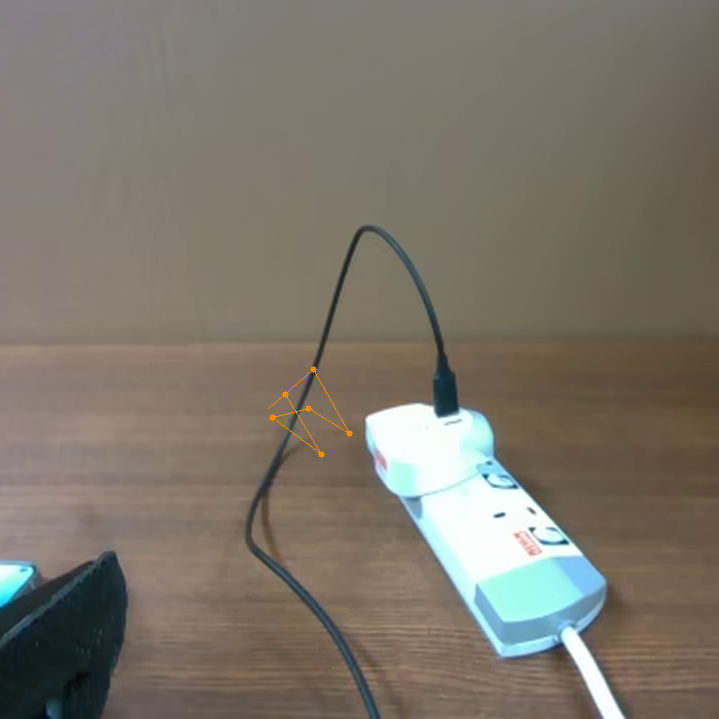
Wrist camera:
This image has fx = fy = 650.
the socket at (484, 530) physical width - 6.6 centimetres
